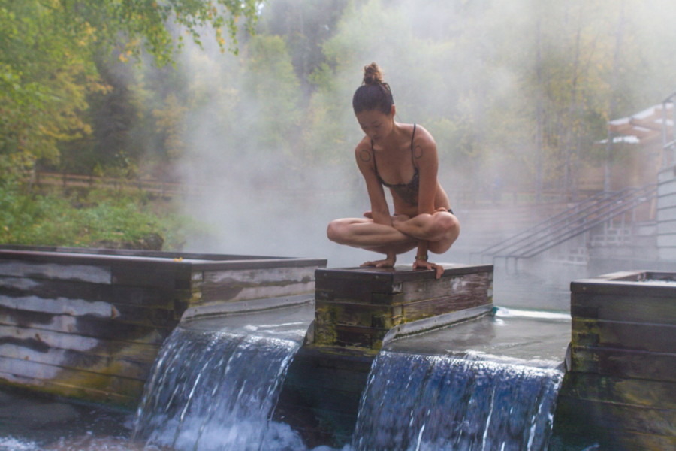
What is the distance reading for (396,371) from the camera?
8.88 feet

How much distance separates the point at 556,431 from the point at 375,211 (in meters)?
1.62

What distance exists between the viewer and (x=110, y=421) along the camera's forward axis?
3.64m

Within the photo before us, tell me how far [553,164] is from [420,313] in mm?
25701

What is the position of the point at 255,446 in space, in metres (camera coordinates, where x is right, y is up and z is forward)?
(-0.45, -1.19, 3.04)

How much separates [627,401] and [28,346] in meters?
4.13

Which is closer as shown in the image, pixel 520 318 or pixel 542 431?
pixel 542 431

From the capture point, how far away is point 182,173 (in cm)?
3058

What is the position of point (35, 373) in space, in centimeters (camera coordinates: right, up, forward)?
(-230, -113, 432)

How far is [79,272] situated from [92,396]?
2.91 ft

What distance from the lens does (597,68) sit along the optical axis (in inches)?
925

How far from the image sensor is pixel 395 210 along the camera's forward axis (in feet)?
11.9

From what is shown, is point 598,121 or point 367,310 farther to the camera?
point 598,121

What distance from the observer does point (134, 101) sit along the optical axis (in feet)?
92.8

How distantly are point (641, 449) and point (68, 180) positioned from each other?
2824 centimetres

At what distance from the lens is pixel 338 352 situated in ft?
9.97

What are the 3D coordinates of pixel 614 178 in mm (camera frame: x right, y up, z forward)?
(12419, 2112, 25500)

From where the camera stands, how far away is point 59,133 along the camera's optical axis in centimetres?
2478

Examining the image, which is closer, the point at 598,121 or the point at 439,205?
the point at 439,205

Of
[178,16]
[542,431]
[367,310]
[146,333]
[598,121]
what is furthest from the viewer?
[598,121]

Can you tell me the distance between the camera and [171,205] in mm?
27188

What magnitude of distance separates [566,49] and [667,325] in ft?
78.8

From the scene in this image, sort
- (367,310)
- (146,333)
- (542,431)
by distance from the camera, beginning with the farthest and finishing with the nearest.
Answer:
1. (146,333)
2. (367,310)
3. (542,431)
